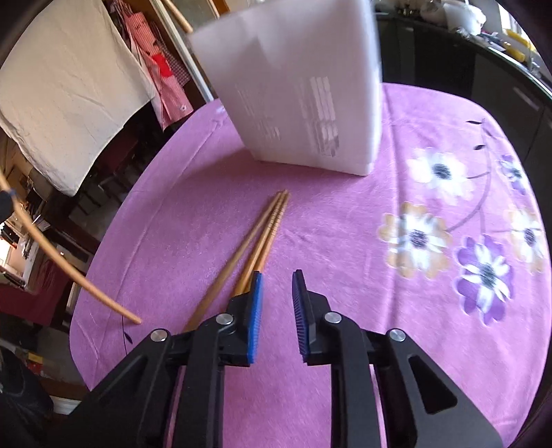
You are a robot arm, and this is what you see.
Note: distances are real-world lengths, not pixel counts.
need distance point x=229, y=199 to point x=390, y=245
0.156 m
Distance between point x=168, y=328 and point x=290, y=376 please
0.114 m
What's the distance to point x=290, y=376 from the camera position?
0.114 m
Is the camera closer to point x=186, y=219 than to point x=177, y=105? Write 1 for yes and 0 for no.
1
How far away does point x=282, y=252 sit from the point where this was shot?
0.165 m
Say which is more distant from the camera: point x=229, y=199 or point x=390, y=245.
Point x=229, y=199
